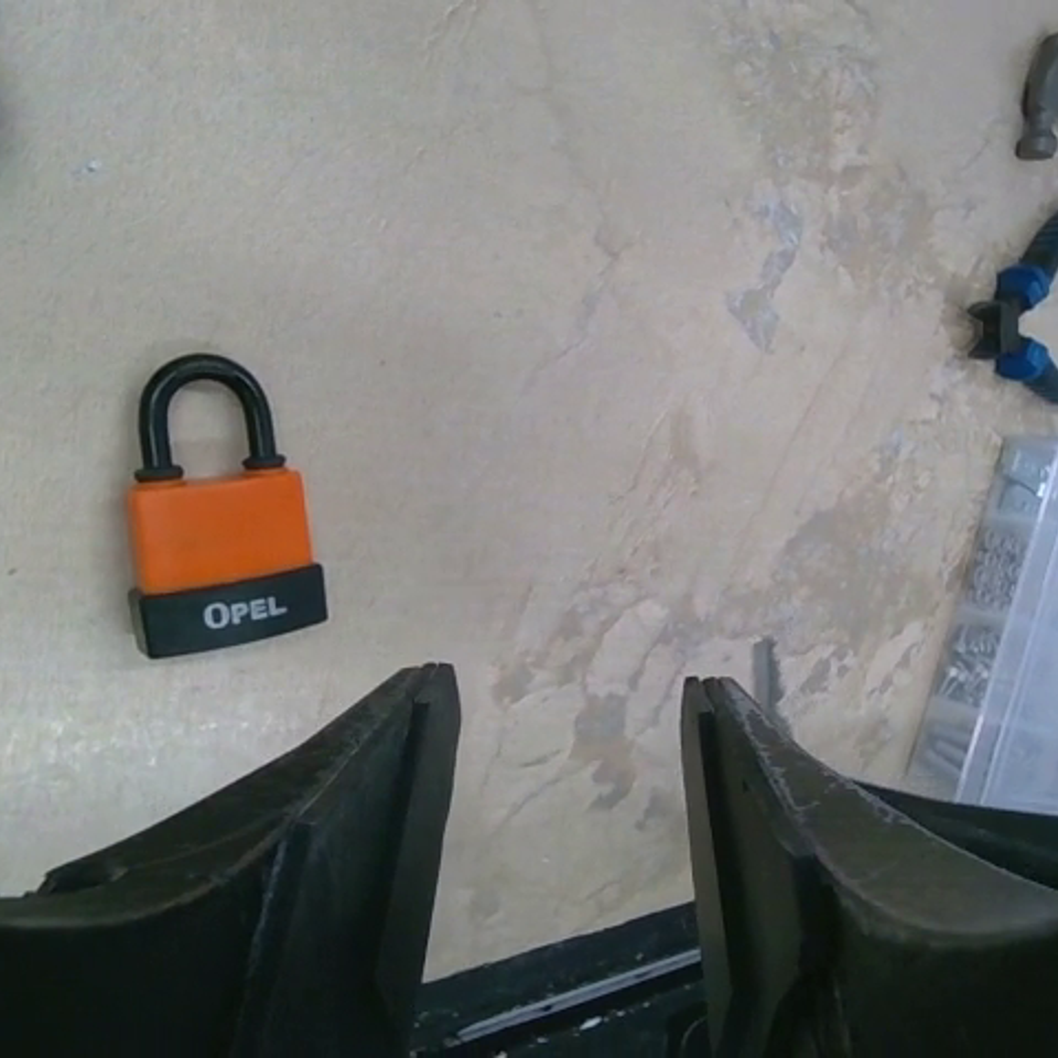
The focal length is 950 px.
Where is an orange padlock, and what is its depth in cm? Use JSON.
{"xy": [230, 578], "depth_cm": 23.5}
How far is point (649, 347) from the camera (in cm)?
33.7
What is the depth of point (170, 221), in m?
0.23
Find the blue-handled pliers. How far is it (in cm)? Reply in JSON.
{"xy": [1021, 358], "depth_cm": 47.0}
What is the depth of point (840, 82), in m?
0.38
